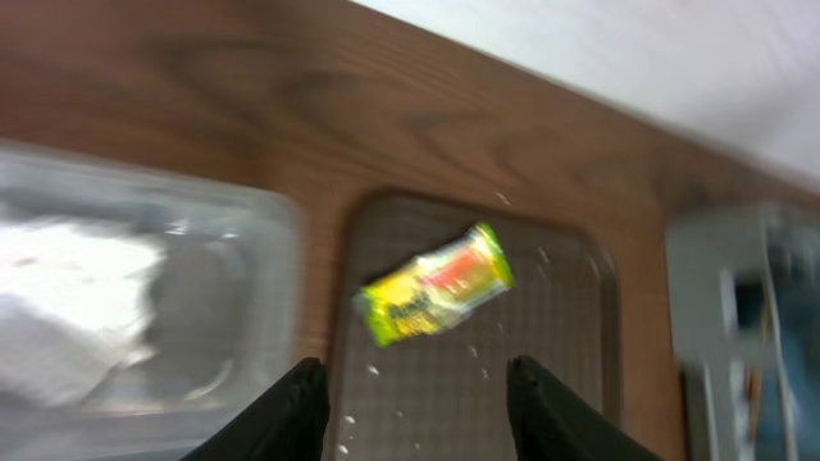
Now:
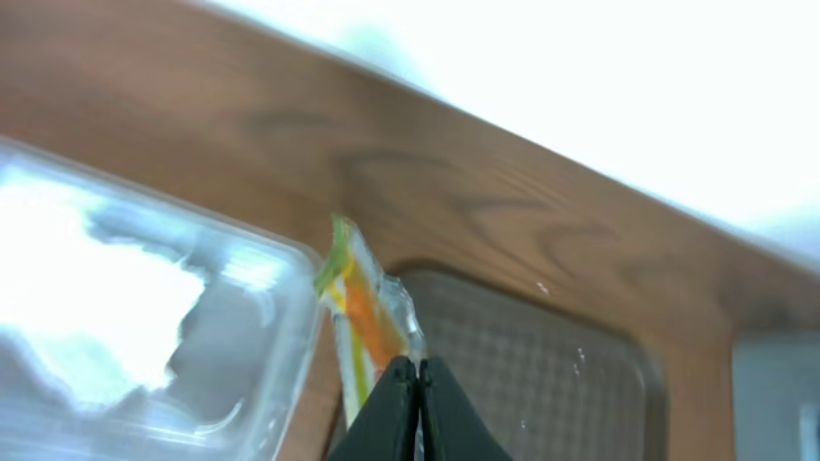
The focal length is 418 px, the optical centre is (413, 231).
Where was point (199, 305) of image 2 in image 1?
[162, 275]
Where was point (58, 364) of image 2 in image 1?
[8, 363]
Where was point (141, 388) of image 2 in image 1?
[117, 369]
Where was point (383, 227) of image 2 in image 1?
[340, 159]
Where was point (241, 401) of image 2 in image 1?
[229, 360]
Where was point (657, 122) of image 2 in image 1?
[600, 17]
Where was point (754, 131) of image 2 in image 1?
[687, 19]
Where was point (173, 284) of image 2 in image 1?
[123, 257]
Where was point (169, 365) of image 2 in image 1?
[145, 341]
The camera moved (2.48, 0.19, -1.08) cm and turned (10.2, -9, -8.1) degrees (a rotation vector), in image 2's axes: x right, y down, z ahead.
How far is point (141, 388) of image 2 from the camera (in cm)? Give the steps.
Match in image 1: (117, 369)
Lens distortion: small
Without the rotation = (117, 369) rotated by (-10.2, 9, 8.1) degrees = (171, 400)
Parallax in x = 171 - 141 = 30 px
Pixels from centre = 171 - 413 = -242 px
Depth = (focal length * move right - pixels from centre * move ahead) / parallax = (418 * 2.48 - (-242) * (-1.08)) / 30 = (1036.64 - 261.36) / 30 = 775.28 / 30 = 25.8 cm
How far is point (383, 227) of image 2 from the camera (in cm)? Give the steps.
Match in image 1: (340, 159)
Lens distortion: small
Without the rotation = (340, 159) rotated by (-10.2, 9, 8.1) degrees = (412, 230)
Parallax in x = 412 - 383 = 29 px
Pixels from centre = 412 - 413 = -1 px
Depth = (focal length * move right - pixels from centre * move ahead) / parallax = (418 * 2.48 - (-1) * (-1.08)) / 29 = (1036.64 - 1.08) / 29 = 1035.56 / 29 = 35.7 cm
